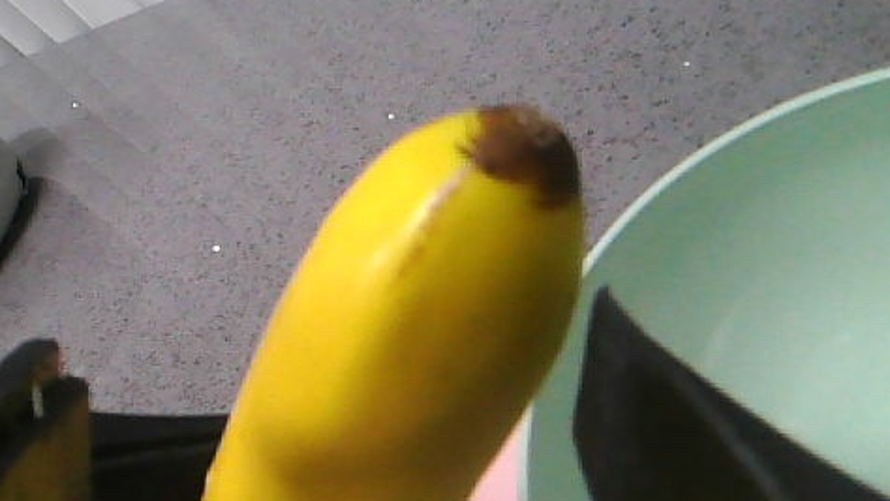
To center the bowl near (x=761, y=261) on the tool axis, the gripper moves 0.135 m right and 0.064 m down.
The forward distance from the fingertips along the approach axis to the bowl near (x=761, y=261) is 0.159 m.
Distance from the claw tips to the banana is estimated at 0.016 m.
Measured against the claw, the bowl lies right.
